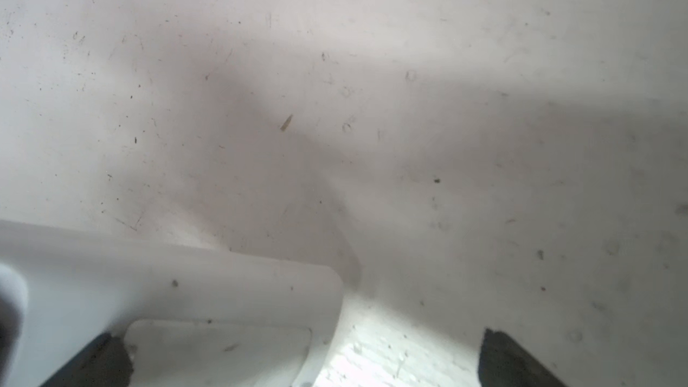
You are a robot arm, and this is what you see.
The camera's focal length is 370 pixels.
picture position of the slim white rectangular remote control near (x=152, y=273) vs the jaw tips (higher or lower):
higher
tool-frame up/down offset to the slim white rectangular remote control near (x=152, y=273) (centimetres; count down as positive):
-1.3
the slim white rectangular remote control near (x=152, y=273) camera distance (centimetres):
9.9
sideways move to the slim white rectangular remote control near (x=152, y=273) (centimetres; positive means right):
-4.0
